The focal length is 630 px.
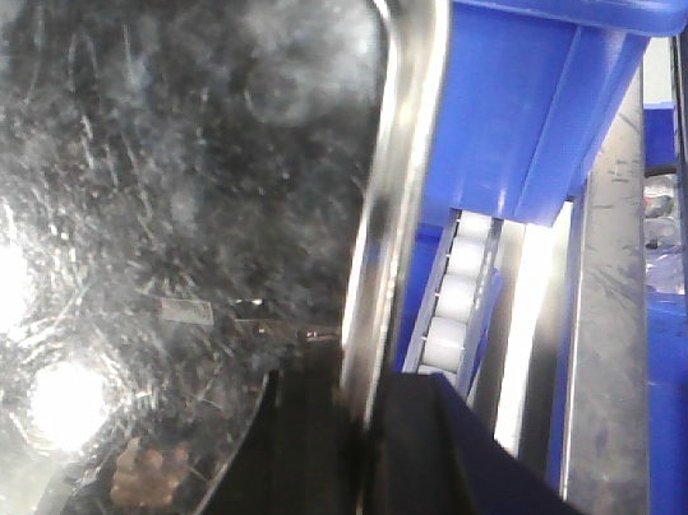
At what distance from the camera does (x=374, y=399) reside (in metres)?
0.107

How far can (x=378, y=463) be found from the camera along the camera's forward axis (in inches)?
3.57

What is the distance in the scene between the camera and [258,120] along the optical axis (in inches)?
5.79

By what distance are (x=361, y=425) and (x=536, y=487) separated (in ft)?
0.103

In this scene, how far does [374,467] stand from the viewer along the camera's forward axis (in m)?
0.091

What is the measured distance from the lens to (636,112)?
510 millimetres

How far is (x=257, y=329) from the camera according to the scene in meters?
0.161

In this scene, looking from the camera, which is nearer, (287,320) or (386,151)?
(386,151)

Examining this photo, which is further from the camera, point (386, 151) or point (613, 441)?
point (613, 441)

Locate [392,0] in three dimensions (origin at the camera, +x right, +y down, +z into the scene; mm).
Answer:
(10, -51, 124)

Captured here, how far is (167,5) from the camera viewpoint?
0.140 meters

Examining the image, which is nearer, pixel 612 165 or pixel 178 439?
pixel 178 439

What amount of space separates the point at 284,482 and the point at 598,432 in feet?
0.920

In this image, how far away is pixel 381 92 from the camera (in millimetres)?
133

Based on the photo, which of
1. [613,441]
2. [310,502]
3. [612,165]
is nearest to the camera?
[310,502]

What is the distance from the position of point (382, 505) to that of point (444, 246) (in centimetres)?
41.5

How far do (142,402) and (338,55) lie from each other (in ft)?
0.339

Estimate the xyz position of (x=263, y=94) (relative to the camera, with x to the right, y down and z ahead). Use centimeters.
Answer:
(-1.8, -3.7, 14.4)

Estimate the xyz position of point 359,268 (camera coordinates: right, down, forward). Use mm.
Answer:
(3, 2, 126)

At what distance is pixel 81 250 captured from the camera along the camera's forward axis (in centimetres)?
16.6

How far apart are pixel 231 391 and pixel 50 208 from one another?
0.067 m

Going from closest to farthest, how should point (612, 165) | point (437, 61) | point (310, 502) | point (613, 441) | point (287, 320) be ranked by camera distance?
point (310, 502)
point (437, 61)
point (287, 320)
point (613, 441)
point (612, 165)

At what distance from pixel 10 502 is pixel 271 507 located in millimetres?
135
